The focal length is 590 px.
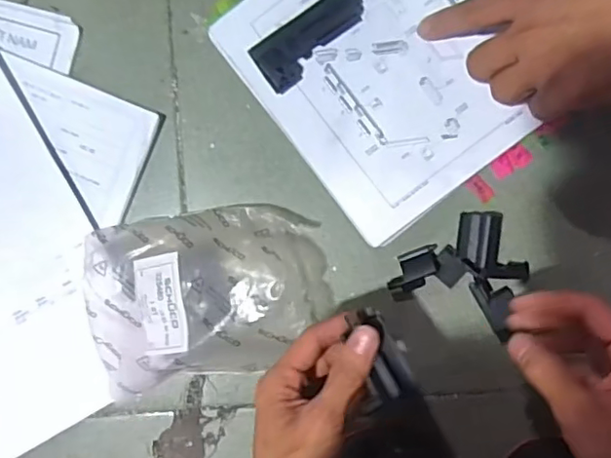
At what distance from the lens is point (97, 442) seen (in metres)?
0.467

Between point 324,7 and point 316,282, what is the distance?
0.204 metres

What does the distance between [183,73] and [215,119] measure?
1.71 inches

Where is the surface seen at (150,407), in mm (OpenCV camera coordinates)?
(-122, 141, 466)

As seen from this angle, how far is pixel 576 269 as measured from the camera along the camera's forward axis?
45.2cm

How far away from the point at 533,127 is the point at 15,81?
15.31 inches

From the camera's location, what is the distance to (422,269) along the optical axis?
44.6 cm

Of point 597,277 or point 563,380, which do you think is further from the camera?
point 597,277

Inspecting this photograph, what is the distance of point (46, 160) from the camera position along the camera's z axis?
0.448 metres

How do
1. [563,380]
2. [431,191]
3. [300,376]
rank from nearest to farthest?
1. [563,380]
2. [300,376]
3. [431,191]

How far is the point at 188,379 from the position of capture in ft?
1.531

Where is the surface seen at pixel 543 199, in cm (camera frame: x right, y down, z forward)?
(18.0, -2.3, 45.2)

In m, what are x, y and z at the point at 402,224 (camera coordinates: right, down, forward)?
(0.071, -0.003, 0.433)

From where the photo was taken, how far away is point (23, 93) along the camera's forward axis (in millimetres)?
447

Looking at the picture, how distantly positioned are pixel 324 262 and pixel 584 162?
0.684 feet

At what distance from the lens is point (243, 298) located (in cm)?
39.2

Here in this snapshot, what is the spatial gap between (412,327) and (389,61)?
0.203m

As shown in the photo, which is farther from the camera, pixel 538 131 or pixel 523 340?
pixel 538 131

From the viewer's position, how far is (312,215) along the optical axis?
460 millimetres

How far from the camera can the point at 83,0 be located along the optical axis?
45.1cm

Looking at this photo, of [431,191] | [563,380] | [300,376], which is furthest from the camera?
[431,191]

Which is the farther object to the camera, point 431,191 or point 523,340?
point 431,191

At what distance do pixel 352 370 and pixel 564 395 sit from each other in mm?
120
